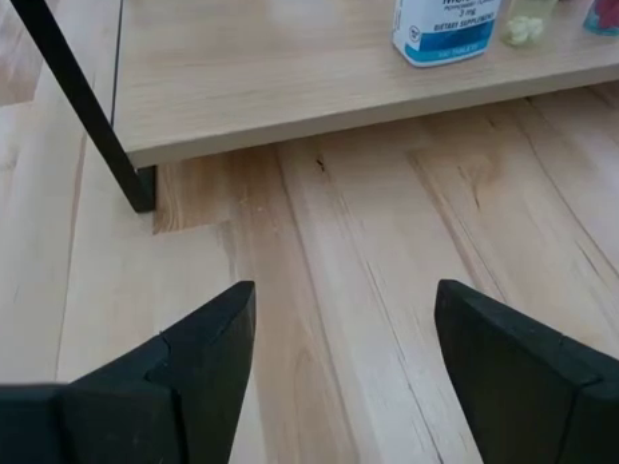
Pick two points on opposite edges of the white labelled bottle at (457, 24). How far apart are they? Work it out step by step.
Physical size ~ 5.3 cm
Endpoints: (393, 24), (495, 24)
Apparent size = 495 - 393 = 102 px
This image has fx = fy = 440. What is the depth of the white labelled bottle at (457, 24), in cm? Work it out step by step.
Distance = focal length * physical size / apparent size = 440 * 5.3 / 102 = 22.9 cm
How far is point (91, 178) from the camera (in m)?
0.27
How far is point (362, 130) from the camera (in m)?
0.29
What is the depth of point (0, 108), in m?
0.31
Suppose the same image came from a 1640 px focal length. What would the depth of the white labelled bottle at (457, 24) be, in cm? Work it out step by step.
Distance = focal length * physical size / apparent size = 1640 * 5.3 / 102 = 85.2 cm
